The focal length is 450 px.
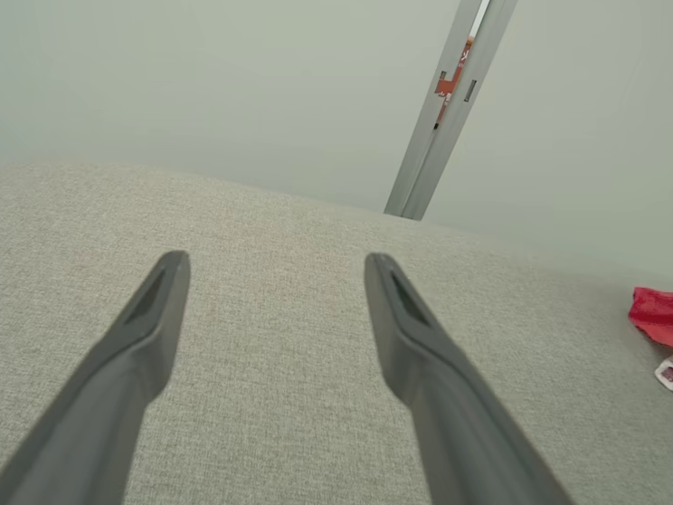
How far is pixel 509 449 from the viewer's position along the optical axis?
2.61 inches

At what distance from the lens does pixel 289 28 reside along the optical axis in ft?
2.219

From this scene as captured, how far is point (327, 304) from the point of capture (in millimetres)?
326

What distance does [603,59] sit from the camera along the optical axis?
0.741 m

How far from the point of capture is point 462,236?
51.6 cm

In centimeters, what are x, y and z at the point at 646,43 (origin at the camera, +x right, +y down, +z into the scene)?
(47.0, -31.9, 73.3)

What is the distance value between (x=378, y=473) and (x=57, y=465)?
0.203 metres

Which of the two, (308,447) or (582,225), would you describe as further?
(582,225)

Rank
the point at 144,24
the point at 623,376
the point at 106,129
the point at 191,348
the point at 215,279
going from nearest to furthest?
the point at 191,348, the point at 215,279, the point at 623,376, the point at 144,24, the point at 106,129

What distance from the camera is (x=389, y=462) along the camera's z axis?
23.7 cm

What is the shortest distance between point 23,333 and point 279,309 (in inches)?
6.28

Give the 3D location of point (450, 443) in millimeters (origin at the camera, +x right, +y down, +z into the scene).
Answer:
(16, 28, 69)

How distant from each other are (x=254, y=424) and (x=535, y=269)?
359 mm

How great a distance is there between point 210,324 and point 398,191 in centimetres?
61.0

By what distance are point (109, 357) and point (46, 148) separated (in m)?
0.850

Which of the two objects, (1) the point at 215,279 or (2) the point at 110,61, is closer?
(1) the point at 215,279

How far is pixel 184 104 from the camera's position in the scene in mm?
720

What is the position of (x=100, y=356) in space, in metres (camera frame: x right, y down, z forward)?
(-0.039, 0.018, 0.070)

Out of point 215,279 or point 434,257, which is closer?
point 215,279

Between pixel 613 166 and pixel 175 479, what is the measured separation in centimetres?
87.6

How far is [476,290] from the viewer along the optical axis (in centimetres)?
40.4

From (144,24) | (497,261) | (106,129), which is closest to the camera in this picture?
(497,261)

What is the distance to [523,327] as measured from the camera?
1.225 feet
